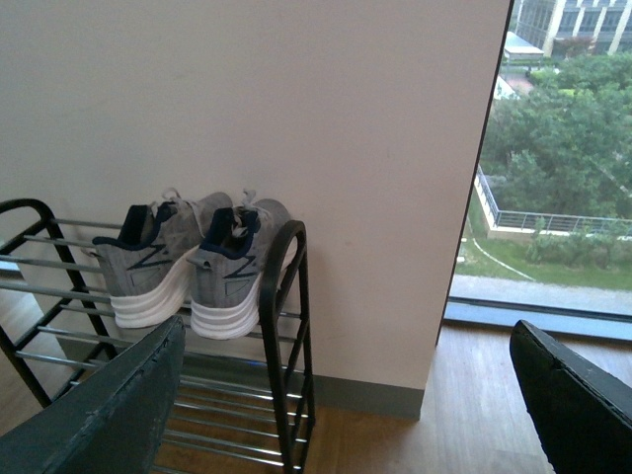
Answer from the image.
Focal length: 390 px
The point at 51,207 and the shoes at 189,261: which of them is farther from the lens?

The point at 51,207

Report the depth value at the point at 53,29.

54.2 cm

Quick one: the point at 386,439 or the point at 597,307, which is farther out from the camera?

The point at 597,307

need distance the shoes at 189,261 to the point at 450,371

87.0 cm

